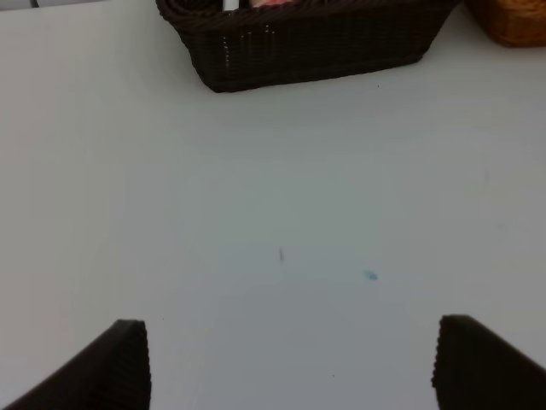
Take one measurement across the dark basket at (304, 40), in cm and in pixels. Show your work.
Real size ≈ 24.7 cm
Opposite edges: (187, 46), (428, 46)
Size in the image = 428 - 187 = 241 px
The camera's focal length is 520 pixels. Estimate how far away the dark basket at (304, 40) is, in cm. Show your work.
Distance from the camera = focal length * real size / size in the image = 520 * 24.7 / 241 = 53.3 cm
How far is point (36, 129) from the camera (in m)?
0.50
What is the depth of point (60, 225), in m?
0.44
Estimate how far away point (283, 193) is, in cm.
46.5
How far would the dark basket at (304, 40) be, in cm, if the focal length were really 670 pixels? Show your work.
Distance from the camera = focal length * real size / size in the image = 670 * 24.7 / 241 = 68.7 cm
